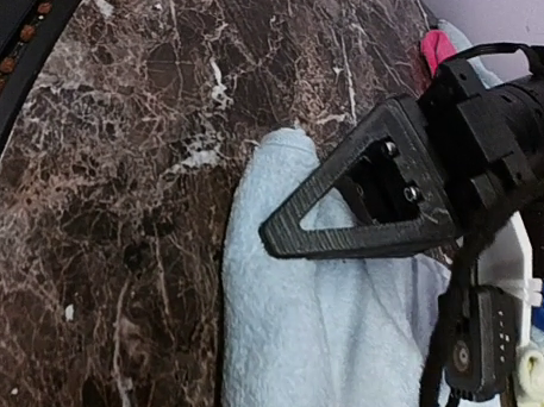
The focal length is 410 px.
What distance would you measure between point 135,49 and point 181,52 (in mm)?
26

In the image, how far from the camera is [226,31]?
22.5 cm

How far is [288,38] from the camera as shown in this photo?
0.263 metres

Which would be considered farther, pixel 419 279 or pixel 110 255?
pixel 419 279

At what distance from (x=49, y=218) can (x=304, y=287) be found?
0.099 metres

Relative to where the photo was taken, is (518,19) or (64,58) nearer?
(64,58)

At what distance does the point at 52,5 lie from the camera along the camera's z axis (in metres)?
0.157

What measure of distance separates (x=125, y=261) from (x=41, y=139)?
0.189 feet

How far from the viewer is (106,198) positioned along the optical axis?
0.148 metres

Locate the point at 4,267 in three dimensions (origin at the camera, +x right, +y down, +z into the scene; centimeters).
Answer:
(-9.0, 2.0, 11.5)

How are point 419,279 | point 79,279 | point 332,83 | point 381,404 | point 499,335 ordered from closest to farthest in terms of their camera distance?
point 79,279 < point 499,335 < point 381,404 < point 419,279 < point 332,83

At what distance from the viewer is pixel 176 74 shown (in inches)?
7.50

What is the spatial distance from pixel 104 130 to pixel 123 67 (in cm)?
3.6

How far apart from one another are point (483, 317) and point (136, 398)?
14.6 cm

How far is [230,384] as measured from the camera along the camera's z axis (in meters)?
0.140

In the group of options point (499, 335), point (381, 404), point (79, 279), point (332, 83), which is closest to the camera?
point (79, 279)

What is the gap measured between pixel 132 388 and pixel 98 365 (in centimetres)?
1.5

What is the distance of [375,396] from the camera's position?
0.586ft

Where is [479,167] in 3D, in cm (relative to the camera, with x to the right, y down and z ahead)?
(7.9, -1.5, 14.2)

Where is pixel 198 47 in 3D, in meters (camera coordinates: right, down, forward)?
(-0.039, -0.084, 0.207)

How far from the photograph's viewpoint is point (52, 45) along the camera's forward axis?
0.497ft

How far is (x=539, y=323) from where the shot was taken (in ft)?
1.027

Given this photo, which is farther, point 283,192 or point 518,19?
point 518,19
